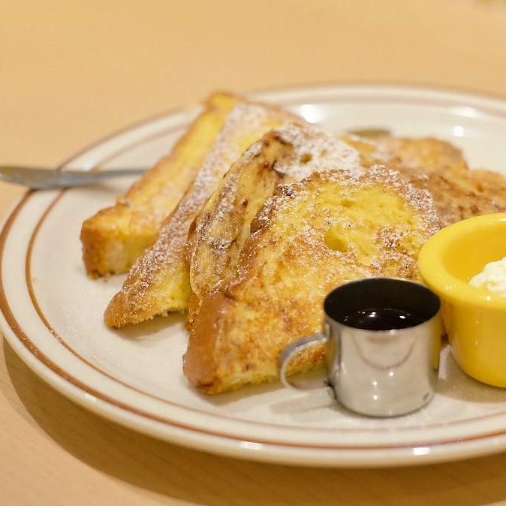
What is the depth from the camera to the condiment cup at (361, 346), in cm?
37.4
